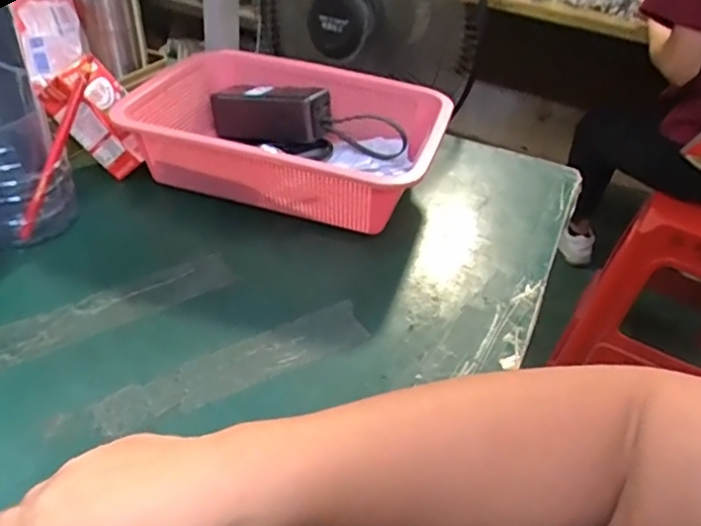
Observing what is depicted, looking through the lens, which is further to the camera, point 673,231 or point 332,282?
point 673,231

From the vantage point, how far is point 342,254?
529 millimetres

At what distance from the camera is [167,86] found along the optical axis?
616 millimetres

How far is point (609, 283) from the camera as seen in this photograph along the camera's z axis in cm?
129.6

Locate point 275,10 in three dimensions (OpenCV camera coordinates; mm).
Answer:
(-124, -418, 968)

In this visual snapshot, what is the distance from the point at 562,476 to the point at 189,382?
24.9 centimetres

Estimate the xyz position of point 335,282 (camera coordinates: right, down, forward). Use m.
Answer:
(-0.013, 0.016, 0.496)

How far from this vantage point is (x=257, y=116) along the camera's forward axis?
60.8 centimetres

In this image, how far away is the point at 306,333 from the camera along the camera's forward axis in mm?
448

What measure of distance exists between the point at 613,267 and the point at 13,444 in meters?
1.206

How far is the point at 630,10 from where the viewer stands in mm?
1074

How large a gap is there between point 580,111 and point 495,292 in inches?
56.62

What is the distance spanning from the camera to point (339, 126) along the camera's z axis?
0.667 meters

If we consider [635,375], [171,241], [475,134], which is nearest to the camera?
[635,375]

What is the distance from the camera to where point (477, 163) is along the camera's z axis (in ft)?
2.259

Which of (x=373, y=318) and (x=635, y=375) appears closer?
(x=635, y=375)

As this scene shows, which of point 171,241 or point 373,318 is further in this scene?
point 171,241

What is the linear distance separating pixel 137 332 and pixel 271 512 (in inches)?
9.08

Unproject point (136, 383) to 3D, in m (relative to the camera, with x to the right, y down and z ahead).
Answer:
(-0.145, 0.082, 0.398)

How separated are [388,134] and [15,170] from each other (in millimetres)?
366

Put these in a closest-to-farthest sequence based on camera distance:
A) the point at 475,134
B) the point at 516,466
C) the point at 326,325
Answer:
1. the point at 516,466
2. the point at 326,325
3. the point at 475,134

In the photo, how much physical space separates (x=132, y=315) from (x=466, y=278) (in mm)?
279

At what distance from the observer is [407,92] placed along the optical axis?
2.091ft
